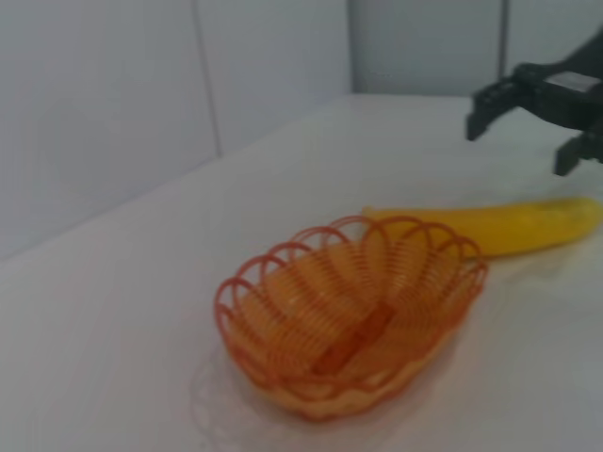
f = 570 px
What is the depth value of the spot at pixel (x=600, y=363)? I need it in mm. I'd say 308 mm.
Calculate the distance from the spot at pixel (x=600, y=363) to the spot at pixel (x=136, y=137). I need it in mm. I'd say 462 mm.
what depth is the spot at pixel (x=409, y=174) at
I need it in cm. It's 59.6 cm away.
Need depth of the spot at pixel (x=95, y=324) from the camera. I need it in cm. 39.5 cm or so.
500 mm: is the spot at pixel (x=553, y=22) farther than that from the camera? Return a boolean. True
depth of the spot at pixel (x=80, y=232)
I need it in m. The camera is 0.541 m from the spot at pixel (x=80, y=232).
